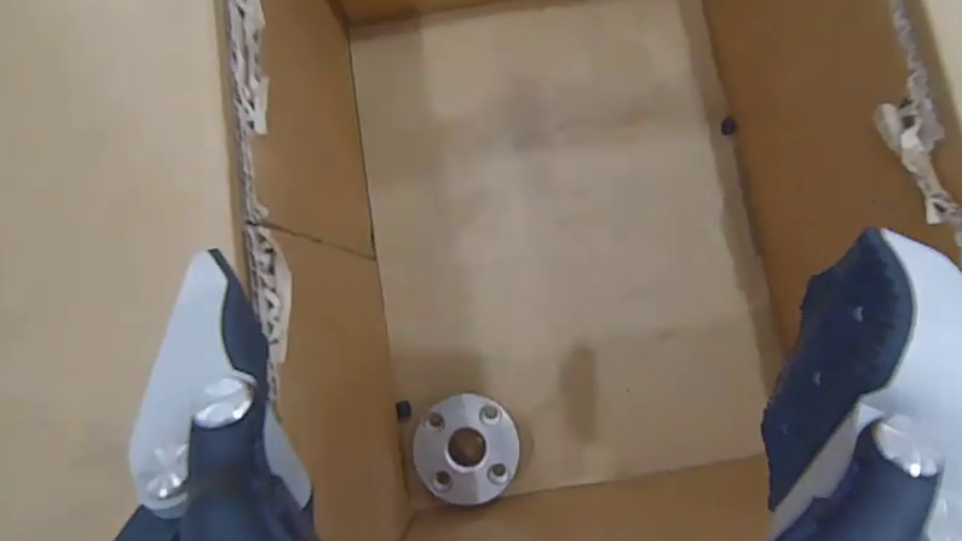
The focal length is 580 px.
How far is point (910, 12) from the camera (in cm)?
18.9
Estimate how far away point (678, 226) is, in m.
0.337
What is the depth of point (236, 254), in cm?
17.8
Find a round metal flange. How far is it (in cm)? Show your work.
Location: (468, 438)
Opposite edges: (466, 393), (466, 505)
Apparent span = 505 - 393 = 112 px
Actual span: about 5.7 cm
Distance from the camera = focal length * actual span / apparent span = 580 * 5.7 / 112 = 29.5 cm
